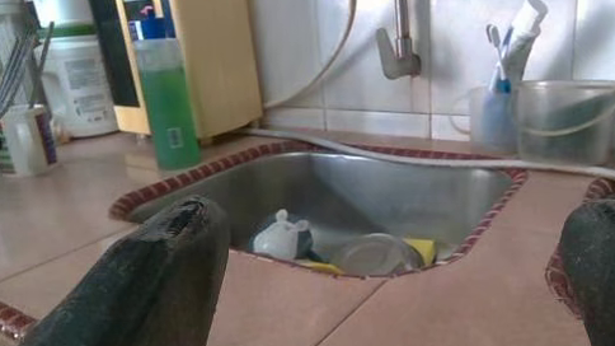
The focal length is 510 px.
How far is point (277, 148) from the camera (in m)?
0.77
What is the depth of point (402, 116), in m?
0.76
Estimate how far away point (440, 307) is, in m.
0.33
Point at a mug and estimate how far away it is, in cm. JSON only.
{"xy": [22, 138], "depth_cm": 68.4}
